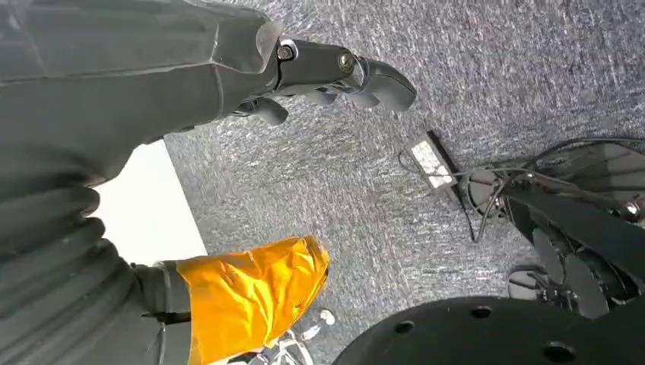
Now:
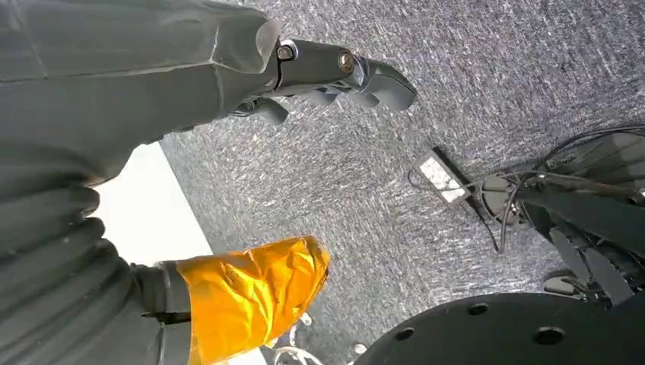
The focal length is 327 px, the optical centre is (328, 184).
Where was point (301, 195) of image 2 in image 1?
[287, 159]
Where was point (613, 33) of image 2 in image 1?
[627, 41]
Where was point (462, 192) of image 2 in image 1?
[449, 179]
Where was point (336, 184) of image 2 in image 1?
[324, 154]
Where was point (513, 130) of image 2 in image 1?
[510, 125]
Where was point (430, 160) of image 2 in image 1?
[423, 143]
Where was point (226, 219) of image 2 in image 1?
[206, 173]
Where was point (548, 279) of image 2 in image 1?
[514, 272]
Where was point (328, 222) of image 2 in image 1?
[311, 191]
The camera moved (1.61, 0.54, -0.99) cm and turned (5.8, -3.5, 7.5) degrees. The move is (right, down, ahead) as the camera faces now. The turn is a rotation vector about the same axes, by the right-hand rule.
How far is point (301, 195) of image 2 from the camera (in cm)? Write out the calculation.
In image 1: (287, 159)
Lens distortion: small
Corrected for the turn = (287, 159) rotated by (-5.8, 3.5, -7.5) degrees = (306, 196)
Parallax in x = 306 - 301 = 5 px, too small to triangulate
Estimated depth ≈ 91.6 cm
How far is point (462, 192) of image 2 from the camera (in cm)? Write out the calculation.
In image 1: (449, 179)
Lens distortion: small
Corrected for the turn = (449, 179) rotated by (-5.8, 3.5, -7.5) degrees = (473, 195)
Parallax in x = 473 - 462 = 11 px
Pixels from centre = 473 - 328 = 145 px
Depth = (focal length · move right - pixels from centre · move ahead) / parallax = (327 · 1.61 - 145 · (-0.99)) / 11 = (526.47 - (-143.55)) / 11 = 670.02 / 11 = 60.9 cm
